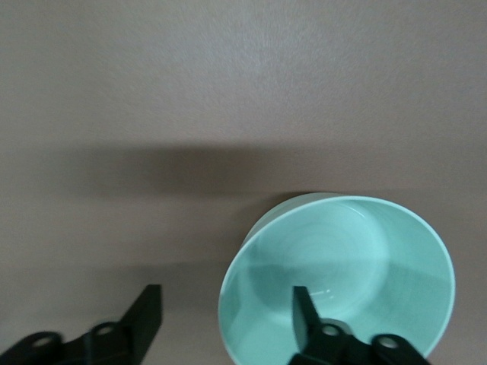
The left/right gap between the gripper fingers and the bowl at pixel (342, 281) measures 7.6 centimeters right.
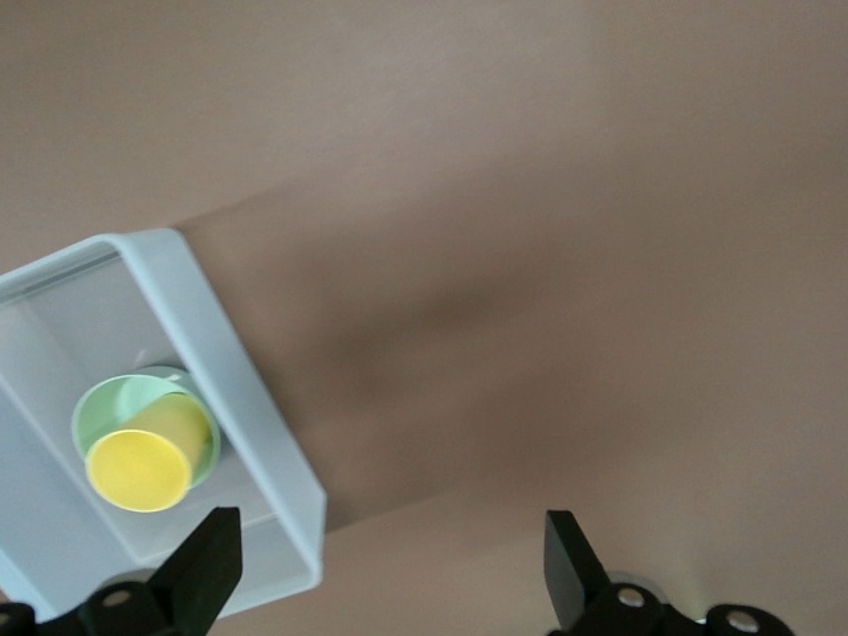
The left/right gap between the gripper fingers and the cup measures 20.5 centimeters left.
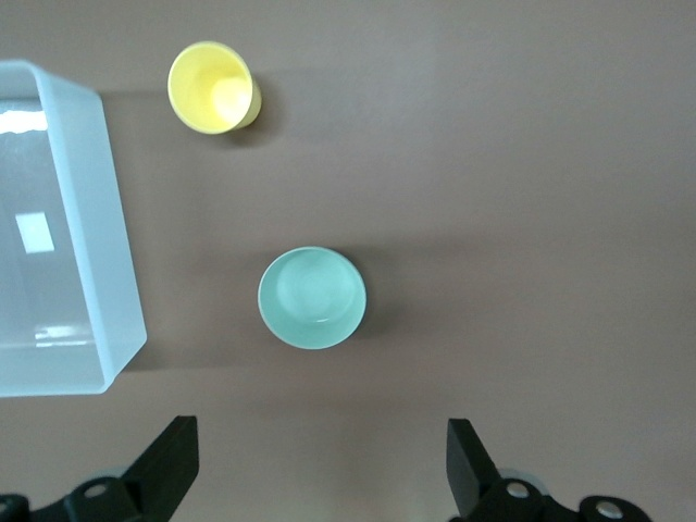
The left/right gap between the gripper fingers and the bowl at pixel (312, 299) measures 3.8 centimeters left.
